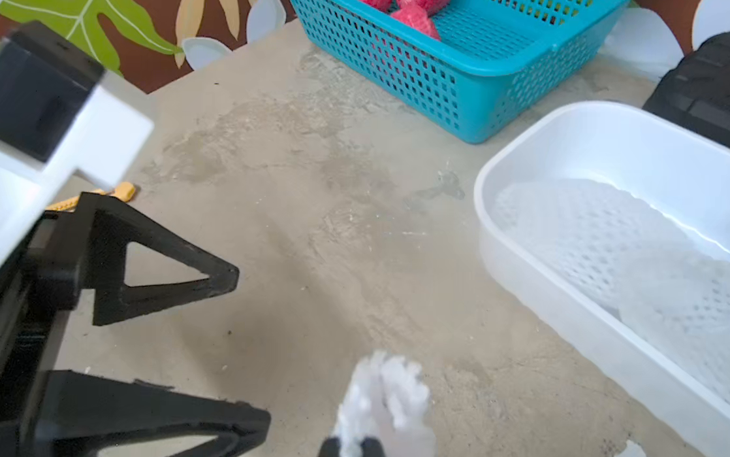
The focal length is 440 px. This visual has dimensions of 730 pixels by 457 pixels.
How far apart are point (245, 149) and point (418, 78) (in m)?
0.183

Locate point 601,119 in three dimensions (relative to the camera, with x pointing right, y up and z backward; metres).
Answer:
(0.181, 0.079, -0.344)

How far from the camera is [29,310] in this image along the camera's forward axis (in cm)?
16.5

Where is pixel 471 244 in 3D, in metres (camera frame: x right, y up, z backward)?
(0.083, -0.011, -0.355)

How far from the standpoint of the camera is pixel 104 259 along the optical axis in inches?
8.74

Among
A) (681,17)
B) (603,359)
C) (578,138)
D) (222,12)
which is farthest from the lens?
(222,12)

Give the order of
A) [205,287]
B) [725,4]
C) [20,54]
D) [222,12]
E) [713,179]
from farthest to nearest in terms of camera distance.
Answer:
1. [222,12]
2. [725,4]
3. [713,179]
4. [205,287]
5. [20,54]

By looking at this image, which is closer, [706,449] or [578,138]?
[706,449]

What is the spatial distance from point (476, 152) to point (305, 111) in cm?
18.5

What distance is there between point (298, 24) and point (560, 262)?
46.6cm

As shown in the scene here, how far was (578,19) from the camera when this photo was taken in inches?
13.37

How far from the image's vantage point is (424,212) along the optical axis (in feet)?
1.238

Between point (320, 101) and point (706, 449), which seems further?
point (320, 101)

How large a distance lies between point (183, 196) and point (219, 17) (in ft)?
1.002

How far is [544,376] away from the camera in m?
0.291

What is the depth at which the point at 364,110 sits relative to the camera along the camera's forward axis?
1.520ft

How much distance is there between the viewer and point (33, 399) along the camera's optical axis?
0.140 m

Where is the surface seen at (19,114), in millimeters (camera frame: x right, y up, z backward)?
(-102, 31, -124)

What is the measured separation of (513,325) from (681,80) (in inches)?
8.78

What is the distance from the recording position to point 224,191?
41.0 cm

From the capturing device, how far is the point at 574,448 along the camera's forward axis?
0.874ft

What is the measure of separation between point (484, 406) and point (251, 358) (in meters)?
0.159
